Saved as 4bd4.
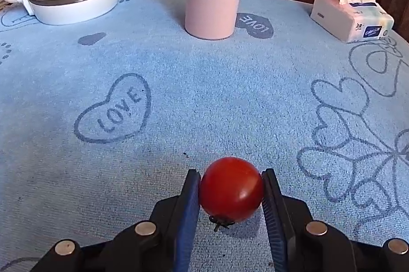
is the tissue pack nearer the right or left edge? right
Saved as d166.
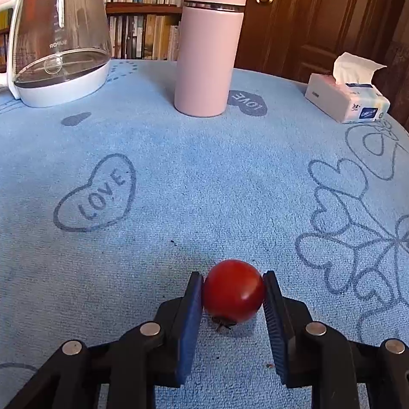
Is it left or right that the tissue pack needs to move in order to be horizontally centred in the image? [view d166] left
